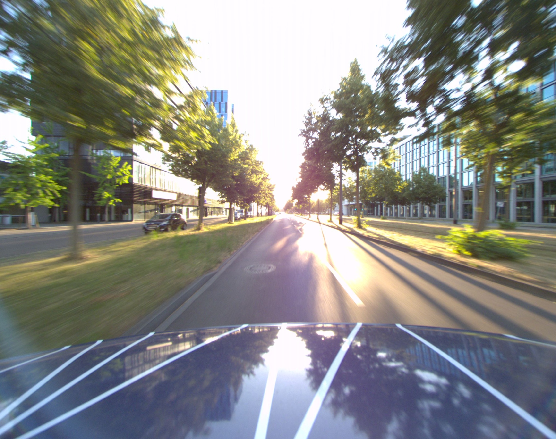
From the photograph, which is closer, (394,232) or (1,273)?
(1,273)

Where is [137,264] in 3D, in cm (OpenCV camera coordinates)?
(-415, 132, 674)

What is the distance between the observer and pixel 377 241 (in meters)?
10.4

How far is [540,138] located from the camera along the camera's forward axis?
1278cm

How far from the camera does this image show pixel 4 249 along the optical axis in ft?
33.7

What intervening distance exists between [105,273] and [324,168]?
82.1 ft

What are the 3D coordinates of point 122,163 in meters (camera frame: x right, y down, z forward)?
(-19.83, -7.14, 28.70)

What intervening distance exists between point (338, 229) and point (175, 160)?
13006 mm

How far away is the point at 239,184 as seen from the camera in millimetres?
22754

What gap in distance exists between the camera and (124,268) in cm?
613

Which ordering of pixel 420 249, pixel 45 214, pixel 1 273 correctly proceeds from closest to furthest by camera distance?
pixel 1 273
pixel 420 249
pixel 45 214

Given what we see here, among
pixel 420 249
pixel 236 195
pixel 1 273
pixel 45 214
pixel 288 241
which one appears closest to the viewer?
pixel 1 273

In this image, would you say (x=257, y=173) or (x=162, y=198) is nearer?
(x=257, y=173)

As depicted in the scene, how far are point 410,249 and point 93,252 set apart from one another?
11.9m

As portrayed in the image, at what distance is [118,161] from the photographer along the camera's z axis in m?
24.6

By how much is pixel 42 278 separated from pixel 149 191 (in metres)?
29.6

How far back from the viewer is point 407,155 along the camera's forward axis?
70156 millimetres

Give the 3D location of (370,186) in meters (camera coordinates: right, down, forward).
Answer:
(18.73, -6.76, 43.63)

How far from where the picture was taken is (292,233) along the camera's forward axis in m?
16.6

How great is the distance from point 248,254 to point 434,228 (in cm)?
1733

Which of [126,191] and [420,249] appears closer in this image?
[420,249]

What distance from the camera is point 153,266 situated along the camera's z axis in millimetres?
6290

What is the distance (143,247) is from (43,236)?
34.3 ft
